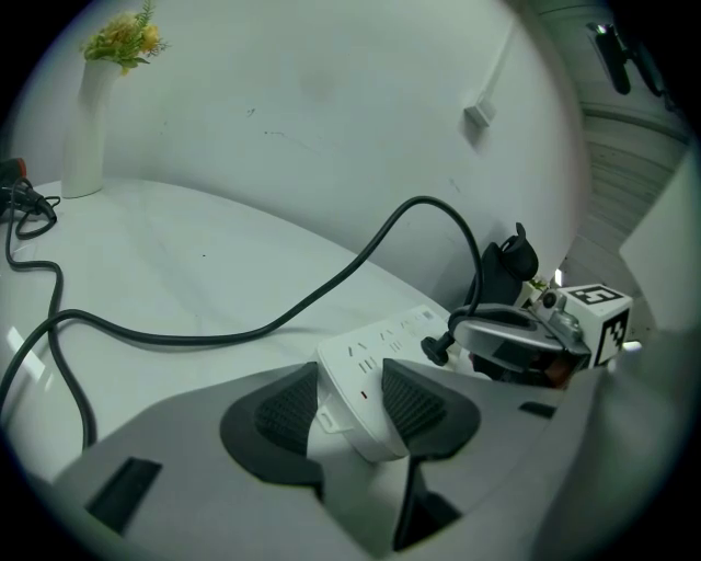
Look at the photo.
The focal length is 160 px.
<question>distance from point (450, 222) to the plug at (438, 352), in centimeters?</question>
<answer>Somewhere around 52.8 cm.</answer>
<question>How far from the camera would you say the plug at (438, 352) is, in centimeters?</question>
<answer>Its depth is about 12.9 cm.</answer>
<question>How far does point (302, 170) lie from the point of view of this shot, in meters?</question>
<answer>0.344 m.</answer>
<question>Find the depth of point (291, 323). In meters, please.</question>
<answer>0.157 m from the camera.</answer>
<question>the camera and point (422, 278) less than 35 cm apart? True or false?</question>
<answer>False.</answer>
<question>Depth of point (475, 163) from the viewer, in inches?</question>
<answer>The camera is 15.8 in from point (475, 163).</answer>
